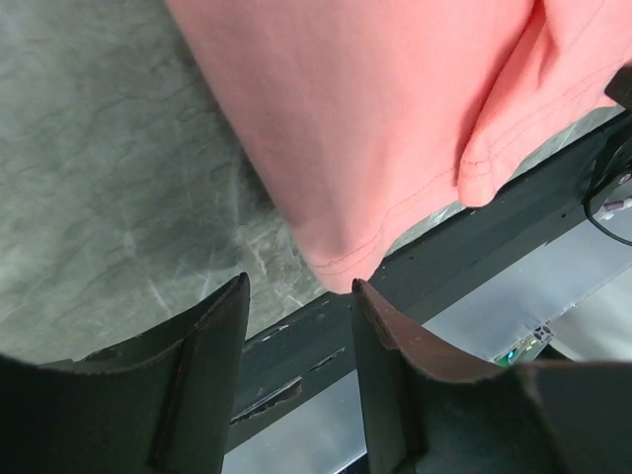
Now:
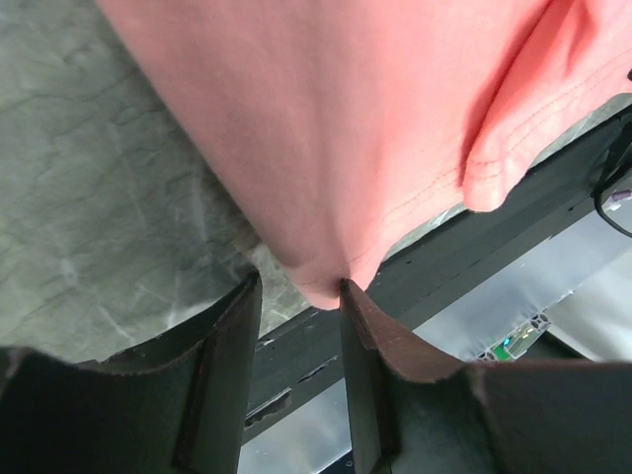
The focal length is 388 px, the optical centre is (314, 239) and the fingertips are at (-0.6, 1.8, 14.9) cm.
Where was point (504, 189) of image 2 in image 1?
[493, 186]
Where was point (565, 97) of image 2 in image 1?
[546, 108]
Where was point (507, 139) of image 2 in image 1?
[494, 143]
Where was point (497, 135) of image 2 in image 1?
[484, 139]
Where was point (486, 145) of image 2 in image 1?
[475, 147]
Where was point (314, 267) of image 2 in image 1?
[327, 251]
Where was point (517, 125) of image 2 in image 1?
[504, 132]
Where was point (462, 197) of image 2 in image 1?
[457, 194]
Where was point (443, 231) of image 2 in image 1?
[443, 229]
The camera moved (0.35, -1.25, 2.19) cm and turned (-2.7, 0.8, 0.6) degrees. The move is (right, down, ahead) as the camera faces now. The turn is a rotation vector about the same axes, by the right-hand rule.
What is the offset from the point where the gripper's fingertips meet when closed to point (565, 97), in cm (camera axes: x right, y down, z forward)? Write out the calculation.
Same point in image 1: (546, 108)
Lens distortion: small
Without the rotation = (546, 108) rotated by (2.7, -0.8, -0.6) degrees = (541, 86)
Shift in x = 541 − 565 = -24 px
Pixels from centre = 541 − 314 = 227 px
Depth = (focal length × move right − pixels from centre × move ahead) / shift = (388 × 0.35 − 227 × 2.19) / (-24) = (135.8 − 497.13) / (-24) = -361.33 / (-24) = 15.1 cm
Right of the camera = (x − centre x) × depth / focal length = (565 − 314) × 15.1 / 388 = 9.8 cm
Down from the camera = (y − centre y) × depth / focal length = (97 − 239) × 15.1 / 388 = -5.5 cm
From the fingertips = (right, down, depth) − fingertips = (9.8, -5.5, 15.1) − (-0.6, 1.8, 14.9) = (10.4, -7.3, 0.2) cm
Between the fingers? no
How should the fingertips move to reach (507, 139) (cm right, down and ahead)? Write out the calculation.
Same point in image 1: (494, 143)
Lens distortion: small
Without the rotation = (494, 143) rotated by (2.7, -0.8, -0.6) degrees = (489, 122)
Shift in x = 489 − 507 = -18 px
Pixels from centre = 489 − 314 = 175 px
Depth = (focal length × move right − pixels from centre × move ahead) / shift = (388 × 0.35 − 175 × 2.19) / (-18) = (135.8 − 383.25) / (-18) = -247.45 / (-18) = 13.7 cm
Right of the camera = (x − centre x) × depth / focal length = (507 − 314) × 13.7 / 388 = 6.8 cm
Down from the camera = (y − centre y) × depth / focal length = (139 − 239) × 13.7 / 388 = -3.5 cm
From the fingertips = (right, down, depth) − fingertips = (6.8, -3.5, 13.7) − (-0.6, 1.8, 14.9) = (7.4, -5.3, -1.2) cm
Between the fingers? no
